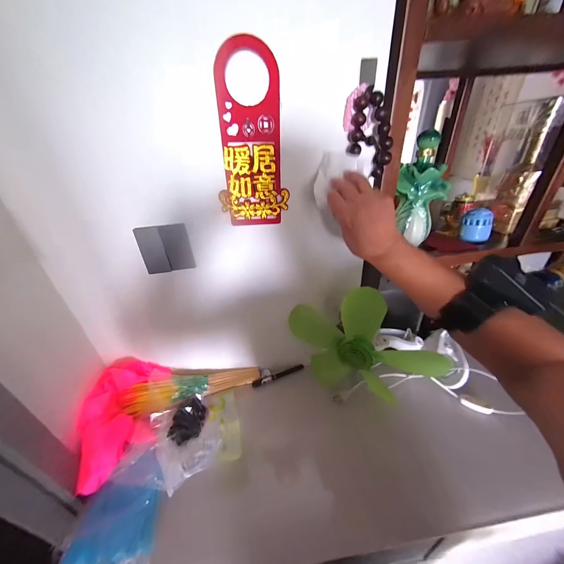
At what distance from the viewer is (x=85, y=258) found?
42.6cm

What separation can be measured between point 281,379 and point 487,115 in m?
0.894

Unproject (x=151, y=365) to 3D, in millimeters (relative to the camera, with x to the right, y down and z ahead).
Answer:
(-311, 198, 577)

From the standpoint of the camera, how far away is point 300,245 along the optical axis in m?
0.479

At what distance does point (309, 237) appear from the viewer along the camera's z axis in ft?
1.533

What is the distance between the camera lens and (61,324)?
17.85 inches

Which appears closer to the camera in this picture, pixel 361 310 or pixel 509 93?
pixel 361 310

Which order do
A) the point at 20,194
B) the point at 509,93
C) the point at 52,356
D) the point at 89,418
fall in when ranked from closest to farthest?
the point at 20,194 < the point at 52,356 < the point at 89,418 < the point at 509,93

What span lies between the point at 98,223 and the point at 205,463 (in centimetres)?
45.8

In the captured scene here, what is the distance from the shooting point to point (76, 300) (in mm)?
467

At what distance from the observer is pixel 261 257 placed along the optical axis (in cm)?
49.5

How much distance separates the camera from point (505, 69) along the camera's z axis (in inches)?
21.79

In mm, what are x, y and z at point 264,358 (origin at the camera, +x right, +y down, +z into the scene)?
(-45, 196, 615)

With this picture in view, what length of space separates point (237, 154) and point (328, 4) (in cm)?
41.0

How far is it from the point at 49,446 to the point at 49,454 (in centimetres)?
1.3

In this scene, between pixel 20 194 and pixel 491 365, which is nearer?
pixel 491 365

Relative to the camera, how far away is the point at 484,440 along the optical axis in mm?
532

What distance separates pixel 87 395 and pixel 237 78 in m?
0.631

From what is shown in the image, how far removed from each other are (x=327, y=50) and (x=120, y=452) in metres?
0.908

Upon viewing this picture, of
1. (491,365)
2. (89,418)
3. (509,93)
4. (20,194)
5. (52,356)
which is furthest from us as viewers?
(509,93)

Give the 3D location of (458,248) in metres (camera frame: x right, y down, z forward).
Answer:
(0.434, -0.083, 0.594)

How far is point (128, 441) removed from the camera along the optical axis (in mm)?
471
